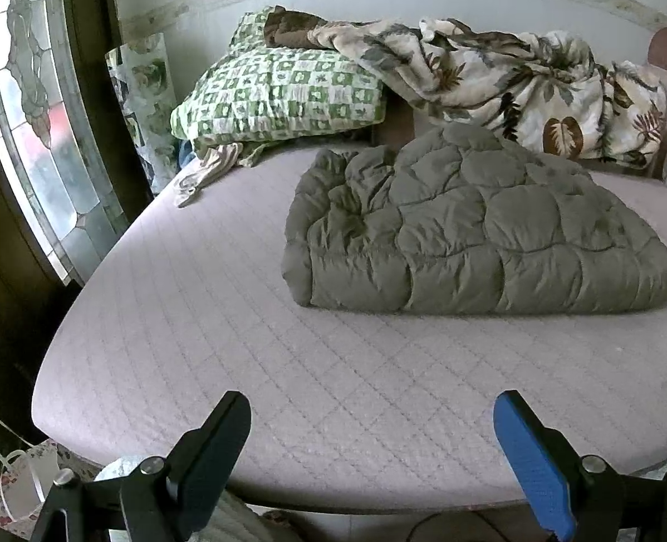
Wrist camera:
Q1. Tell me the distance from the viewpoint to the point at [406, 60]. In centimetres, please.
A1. 70.2

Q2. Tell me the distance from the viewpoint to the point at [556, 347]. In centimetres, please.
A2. 30.9

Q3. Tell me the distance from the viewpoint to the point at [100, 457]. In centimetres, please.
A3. 28.5

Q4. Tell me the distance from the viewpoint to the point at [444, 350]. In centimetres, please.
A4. 33.1

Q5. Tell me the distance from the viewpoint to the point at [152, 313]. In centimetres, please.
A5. 43.3

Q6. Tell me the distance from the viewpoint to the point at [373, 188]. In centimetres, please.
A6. 43.8

